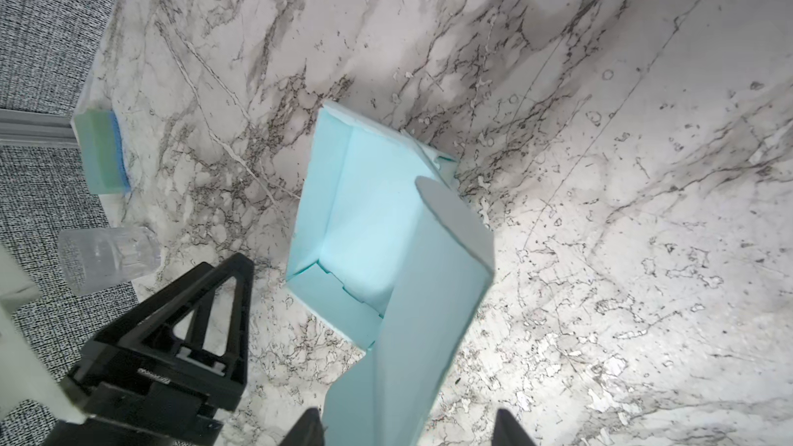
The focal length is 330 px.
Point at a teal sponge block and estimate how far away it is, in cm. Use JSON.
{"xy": [97, 126], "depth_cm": 47.2}
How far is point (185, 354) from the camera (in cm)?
19.1
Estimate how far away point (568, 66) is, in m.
0.199
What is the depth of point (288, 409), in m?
0.396
